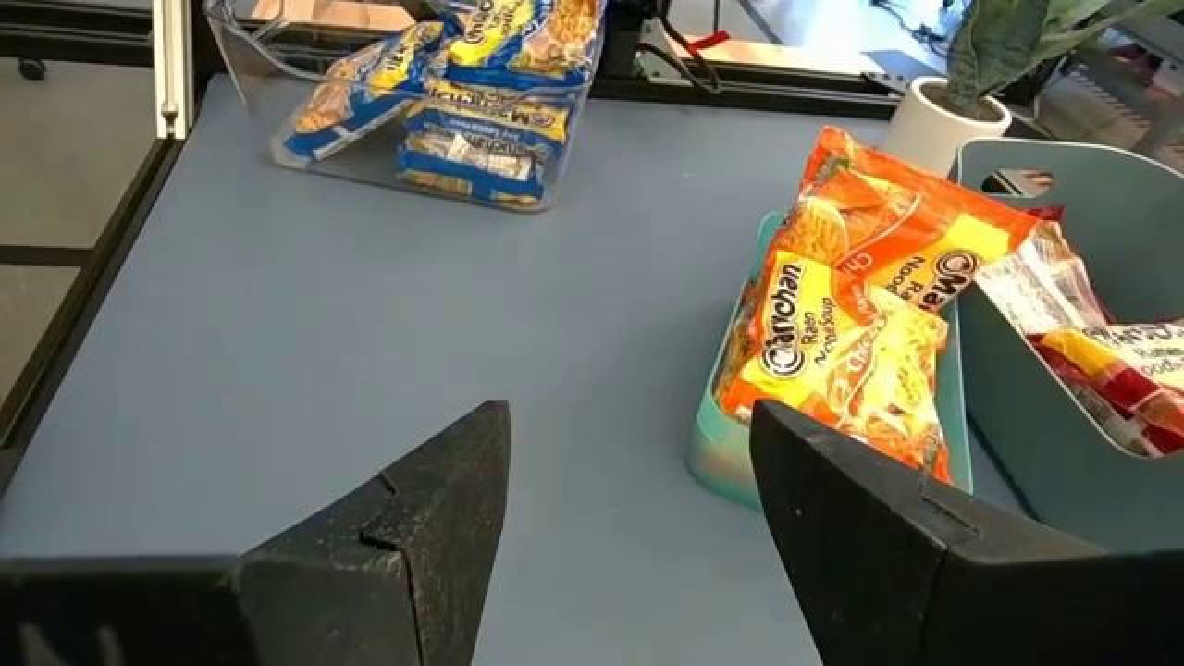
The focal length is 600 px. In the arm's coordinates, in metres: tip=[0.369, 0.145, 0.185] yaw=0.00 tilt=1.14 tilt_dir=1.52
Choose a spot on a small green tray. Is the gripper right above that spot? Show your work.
Small green tray: pixel (713, 454)
Where the gripper would land: below the picture
Error right in the picture ≈ 0.071 m
Error up in the picture ≈ 0.105 m
Picture right, in the arm's axes = (cos(yaw), sin(yaw)) = (cos(0.00), sin(0.00)) = (1.000, 0.000)
Picture up, in the arm's axes = (-sin(yaw), cos(yaw)) = (0.000, 1.000)
Move = error right · picture right + error up · picture up = 0.071 · (1.000, 0.000) + 0.105 · (0.000, 1.000) = (0.071, 0.105) m
Target = tip + move = (0.369, 0.145) + (0.071, 0.105) = (0.440, 0.250) m
Length of the move = √(0.071² + 0.105²) = 0.127 m
Lined up (within 0.02 m)? 0.127 ≥ 0.02, so no
